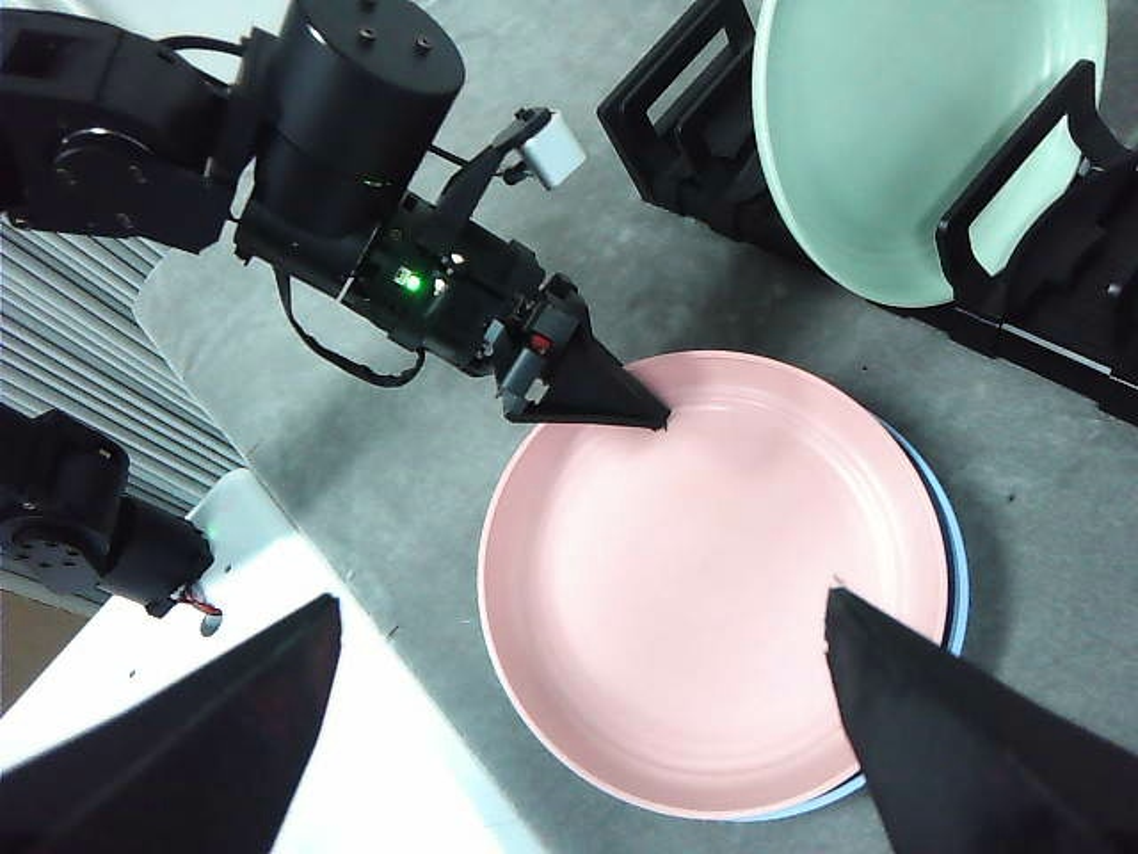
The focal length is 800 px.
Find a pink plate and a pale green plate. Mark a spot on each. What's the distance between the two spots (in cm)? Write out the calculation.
Pink plate: at (712, 570), depth: about 38.8 cm
Pale green plate: at (907, 125), depth: about 37.3 cm
Difference across the image: about 22.7 cm
Depth difference = 38.8 - 37.3 = 1.5 cm
Total distance = sqrt(difference across the image^2 + depth difference^2) = sqrt(22.7^2 + 1.5^2) = 22.7 cm
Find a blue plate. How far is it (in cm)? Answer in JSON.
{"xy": [957, 570], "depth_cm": 33.0}
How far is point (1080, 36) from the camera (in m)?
0.372
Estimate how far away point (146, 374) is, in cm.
155.7
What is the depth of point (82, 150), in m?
0.270
